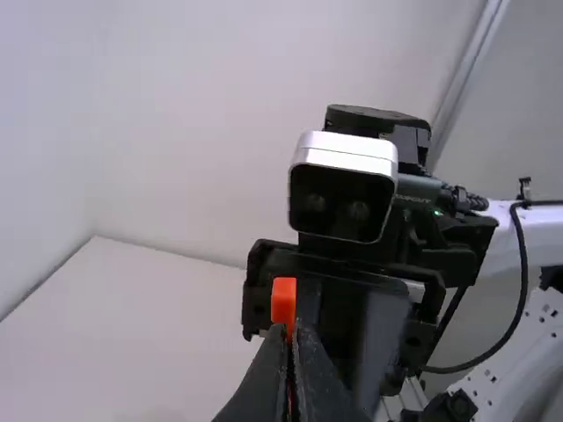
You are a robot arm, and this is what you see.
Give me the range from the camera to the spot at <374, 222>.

14.5 cm

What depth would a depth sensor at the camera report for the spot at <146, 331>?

66.6 cm

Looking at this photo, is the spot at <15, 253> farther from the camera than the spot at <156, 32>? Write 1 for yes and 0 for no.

0

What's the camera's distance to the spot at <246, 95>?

81.2 cm

